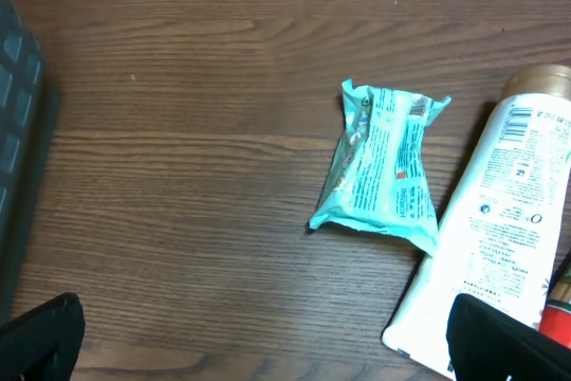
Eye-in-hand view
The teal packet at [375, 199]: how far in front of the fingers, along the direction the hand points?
12.5 centimeters
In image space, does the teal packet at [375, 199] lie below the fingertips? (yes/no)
no
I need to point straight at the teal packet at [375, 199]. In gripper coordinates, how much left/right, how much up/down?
right: 7.4 centimeters, then down: 2.9 centimeters
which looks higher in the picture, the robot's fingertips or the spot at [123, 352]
the robot's fingertips
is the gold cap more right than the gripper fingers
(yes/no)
yes
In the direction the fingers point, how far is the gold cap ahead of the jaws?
16.1 centimeters
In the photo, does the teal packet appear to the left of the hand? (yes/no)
no
